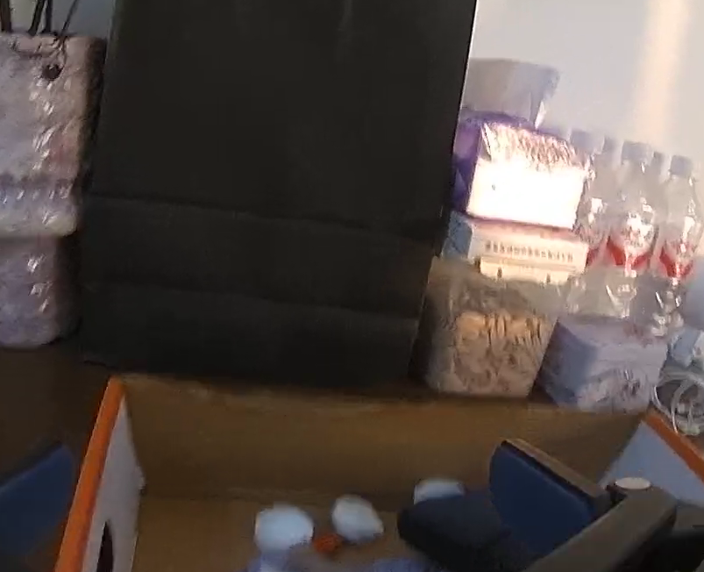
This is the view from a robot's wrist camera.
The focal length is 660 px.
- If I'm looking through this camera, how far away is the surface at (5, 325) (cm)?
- It's about 45.9 cm away.
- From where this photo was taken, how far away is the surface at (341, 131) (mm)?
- Maybe 454 mm.
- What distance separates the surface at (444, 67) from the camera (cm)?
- Roughly 44.4 cm.
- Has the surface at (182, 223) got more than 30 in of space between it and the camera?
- No.
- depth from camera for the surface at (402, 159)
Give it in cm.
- 46.3 cm or so.
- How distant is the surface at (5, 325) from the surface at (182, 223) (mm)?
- I get 166 mm.
